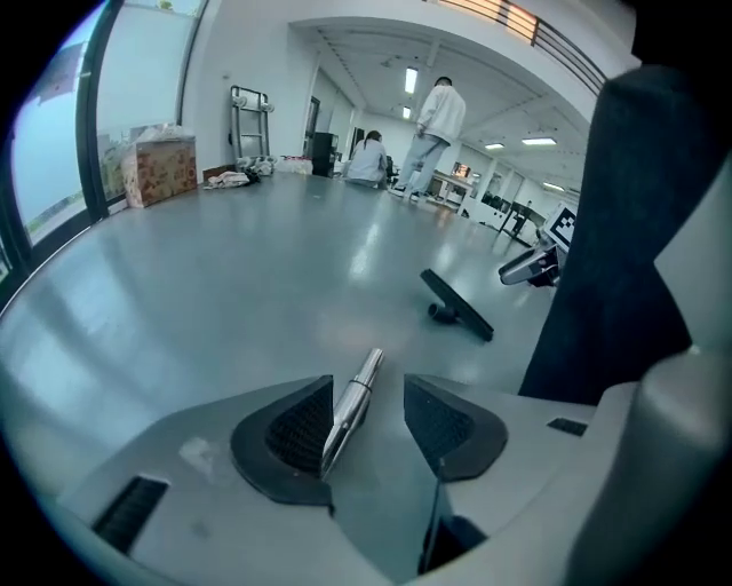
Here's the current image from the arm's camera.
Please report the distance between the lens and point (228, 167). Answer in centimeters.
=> 141.6 centimeters.
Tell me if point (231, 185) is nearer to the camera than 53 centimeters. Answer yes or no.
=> No.
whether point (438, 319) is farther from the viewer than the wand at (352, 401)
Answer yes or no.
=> Yes.
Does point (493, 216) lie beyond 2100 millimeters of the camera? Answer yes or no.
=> Yes.
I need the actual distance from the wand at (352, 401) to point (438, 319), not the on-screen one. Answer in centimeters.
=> 29.5 centimeters.
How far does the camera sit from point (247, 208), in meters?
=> 0.770 meters.
